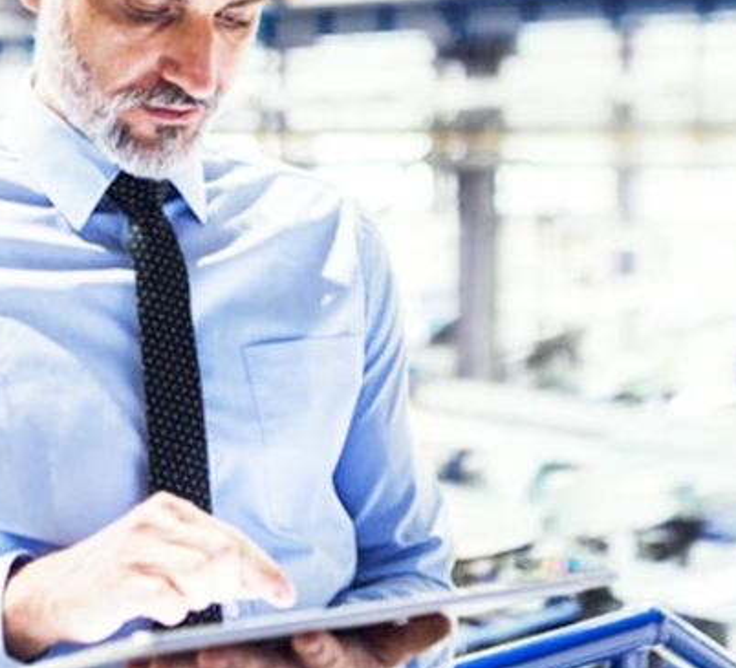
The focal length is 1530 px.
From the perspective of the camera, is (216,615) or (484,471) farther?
(484,471)

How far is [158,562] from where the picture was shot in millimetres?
1018

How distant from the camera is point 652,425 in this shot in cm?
738

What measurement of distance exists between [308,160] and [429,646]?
781cm

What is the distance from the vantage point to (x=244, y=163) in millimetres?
1460

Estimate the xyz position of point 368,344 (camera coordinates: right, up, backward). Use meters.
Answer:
(0.00, -0.01, -1.45)

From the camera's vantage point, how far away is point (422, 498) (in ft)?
4.80

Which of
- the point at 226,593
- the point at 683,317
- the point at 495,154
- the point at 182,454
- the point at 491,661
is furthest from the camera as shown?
the point at 683,317

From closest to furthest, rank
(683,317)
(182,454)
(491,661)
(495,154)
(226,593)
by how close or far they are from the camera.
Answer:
(226,593)
(182,454)
(491,661)
(495,154)
(683,317)

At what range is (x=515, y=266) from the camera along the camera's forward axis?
14.0 meters

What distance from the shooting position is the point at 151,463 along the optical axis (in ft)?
4.06

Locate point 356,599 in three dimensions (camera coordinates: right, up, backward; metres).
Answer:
(-0.01, -0.23, -1.36)

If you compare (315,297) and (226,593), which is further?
(315,297)

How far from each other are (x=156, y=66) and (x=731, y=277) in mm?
11367

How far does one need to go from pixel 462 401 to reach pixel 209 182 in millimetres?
7239

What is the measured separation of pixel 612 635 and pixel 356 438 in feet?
2.41

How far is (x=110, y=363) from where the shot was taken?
4.12 feet

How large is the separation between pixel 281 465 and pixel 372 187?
31.1 feet

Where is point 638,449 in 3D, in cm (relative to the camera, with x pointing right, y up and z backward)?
(125, -53, -734)

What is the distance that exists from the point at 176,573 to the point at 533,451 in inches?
275

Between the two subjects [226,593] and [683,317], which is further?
[683,317]

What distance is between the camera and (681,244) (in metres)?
10.2

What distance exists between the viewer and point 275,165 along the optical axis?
4.83 ft
